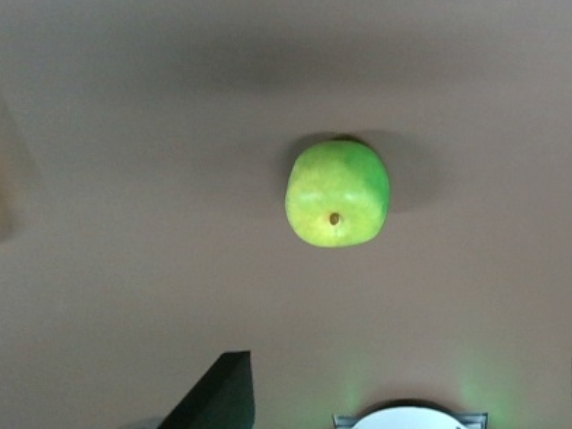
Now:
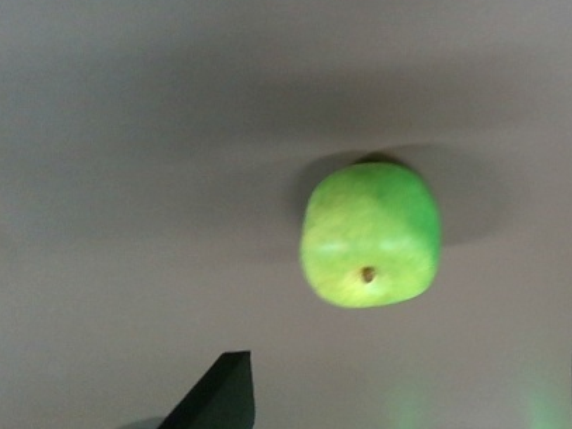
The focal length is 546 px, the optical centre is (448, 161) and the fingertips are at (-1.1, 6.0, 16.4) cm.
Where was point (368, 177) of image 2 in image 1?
[339, 149]
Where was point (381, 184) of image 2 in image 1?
[348, 154]
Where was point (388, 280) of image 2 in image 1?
[348, 224]
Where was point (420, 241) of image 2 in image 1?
[374, 195]
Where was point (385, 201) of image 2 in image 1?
[350, 165]
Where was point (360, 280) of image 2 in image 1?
[328, 223]
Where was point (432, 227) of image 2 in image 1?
[383, 187]
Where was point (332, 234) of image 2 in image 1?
[311, 185]
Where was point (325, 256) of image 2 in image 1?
[304, 201]
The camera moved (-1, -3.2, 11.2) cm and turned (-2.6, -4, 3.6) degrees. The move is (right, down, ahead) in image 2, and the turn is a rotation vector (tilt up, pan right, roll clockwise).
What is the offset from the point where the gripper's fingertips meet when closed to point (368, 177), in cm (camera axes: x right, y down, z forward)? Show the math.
Same point in image 1: (339, 149)
Lens distortion: small
With the camera's turn undone = (339, 149) rotated by (2.6, 4, -3.6) degrees = (377, 130)
Disparity in y = 130 − 177 = -47 px
Pixels from centre = 130 − 161 = -31 px
Depth = (focal length × move down − pixels from centre × move ahead) / disparity = (546 × (-3.2) − (-31) × 11.2) / (-47) = (-1747.2 − (-347.2)) / (-47) = -1400 / (-47) = 29.8 cm
Right of the camera = (x − centre x) × depth / focal length = (368 − 448) × 29.8 / 546 = -4.4 cm
Down from the camera = (y − centre y) × depth / focal length = (177 − 161) × 29.8 / 546 = 0.9 cm
From the fingertips = (right, down, depth) − fingertips = (-4.4, 0.9, 29.8) − (-1.1, 6.0, 16.4) = (-3.3, -5.1, 13.4) cm
Is that point where the fingertips would close? no
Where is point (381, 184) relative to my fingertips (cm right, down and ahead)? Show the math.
Same point in image 1: (348, 154)
Lens distortion: small
With the camera's turn undone = (348, 154) rotated by (2.6, 4, -3.6) degrees = (386, 134)
Disparity in y = 134 − 184 = -50 px
Pixels from centre = 134 − 161 = -27 px
Depth = (focal length × move down − pixels from centre × move ahead) / disparity = (546 × (-3.2) − (-27) × 11.2) / (-50) = (-1747.2 − (-302.4)) / (-50) = -1444.8 / (-50) = 28.9 cm
Right of the camera = (x − centre x) × depth / focal length = (381 − 448) × 28.9 / 546 = -3.5 cm
Down from the camera = (y − centre y) × depth / focal length = (184 − 161) × 28.9 / 546 = 1.2 cm
From the fingertips = (right, down, depth) − fingertips = (-3.5, 1.2, 28.9) − (-1.1, 6.0, 16.4) = (-2.4, -4.8, 12.5) cm
Is that point where the fingertips would close? no
